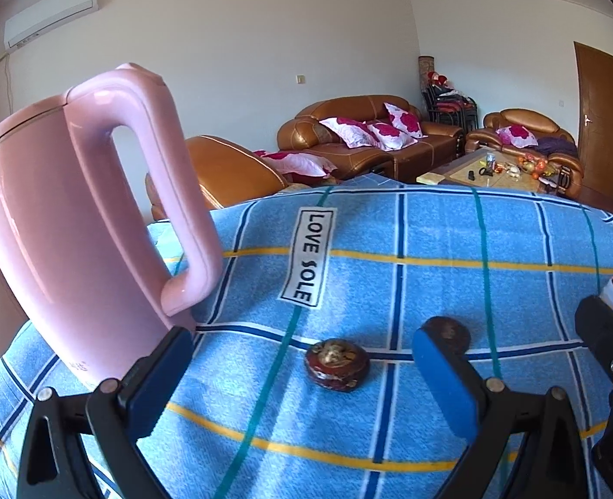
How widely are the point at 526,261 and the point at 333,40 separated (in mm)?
3063

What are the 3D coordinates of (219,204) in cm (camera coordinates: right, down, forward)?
(-27.5, -14.4, 80.8)

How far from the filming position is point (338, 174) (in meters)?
1.68

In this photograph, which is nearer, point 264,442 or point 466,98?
point 264,442

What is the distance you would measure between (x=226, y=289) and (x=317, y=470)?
17.4cm

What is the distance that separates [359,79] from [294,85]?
3.117 ft

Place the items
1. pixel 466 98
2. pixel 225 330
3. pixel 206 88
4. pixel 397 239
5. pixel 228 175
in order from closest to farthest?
pixel 225 330 < pixel 397 239 < pixel 228 175 < pixel 206 88 < pixel 466 98

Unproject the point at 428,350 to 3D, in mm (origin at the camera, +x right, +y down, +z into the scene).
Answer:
(50, 41, 94)

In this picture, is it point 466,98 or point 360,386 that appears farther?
point 466,98

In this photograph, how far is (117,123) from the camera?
10.8 cm

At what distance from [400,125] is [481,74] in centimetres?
202.8

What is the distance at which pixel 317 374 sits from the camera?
0.15 meters

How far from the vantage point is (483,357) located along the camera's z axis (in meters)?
0.15

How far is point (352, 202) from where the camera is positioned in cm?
25.0

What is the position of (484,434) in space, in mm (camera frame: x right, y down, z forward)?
(47, 48, 45)

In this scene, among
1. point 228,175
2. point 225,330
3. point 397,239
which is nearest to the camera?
point 225,330

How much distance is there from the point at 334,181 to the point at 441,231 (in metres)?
1.30

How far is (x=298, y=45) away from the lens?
202.9cm

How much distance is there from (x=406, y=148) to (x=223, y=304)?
91.16 inches

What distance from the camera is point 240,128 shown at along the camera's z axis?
6.702 ft

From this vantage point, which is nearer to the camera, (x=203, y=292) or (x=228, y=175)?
(x=203, y=292)

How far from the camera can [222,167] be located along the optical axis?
0.89 meters

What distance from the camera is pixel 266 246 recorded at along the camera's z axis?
24.6 centimetres
